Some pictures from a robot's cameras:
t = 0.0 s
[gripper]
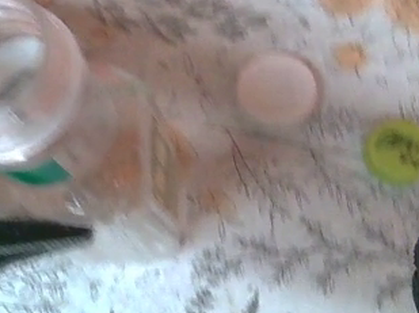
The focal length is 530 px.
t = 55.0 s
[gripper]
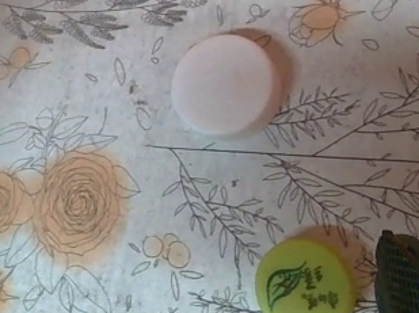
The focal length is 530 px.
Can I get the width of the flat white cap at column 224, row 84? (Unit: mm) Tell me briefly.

The flat white cap at column 224, row 84: about 40 mm.

